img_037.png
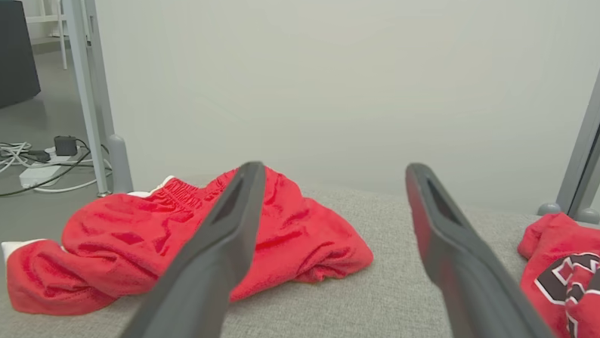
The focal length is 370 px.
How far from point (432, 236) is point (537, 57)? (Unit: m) 0.651 metres
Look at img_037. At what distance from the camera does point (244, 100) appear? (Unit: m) 0.786 metres
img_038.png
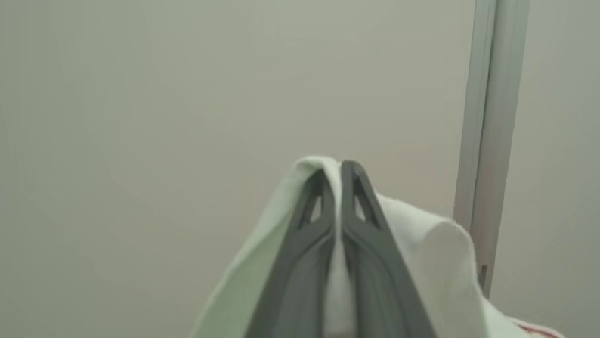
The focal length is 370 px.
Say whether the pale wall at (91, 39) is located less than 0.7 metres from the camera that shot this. Yes
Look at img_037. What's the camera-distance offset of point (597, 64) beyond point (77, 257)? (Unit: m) 0.261 metres
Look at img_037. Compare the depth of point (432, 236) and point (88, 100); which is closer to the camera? Point (432, 236)
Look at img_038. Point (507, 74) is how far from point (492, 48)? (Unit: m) 0.037 metres
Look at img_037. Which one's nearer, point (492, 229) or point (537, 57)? Point (492, 229)
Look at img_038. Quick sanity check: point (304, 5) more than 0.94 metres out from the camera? No
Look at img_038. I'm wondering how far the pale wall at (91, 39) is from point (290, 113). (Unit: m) 0.202 metres
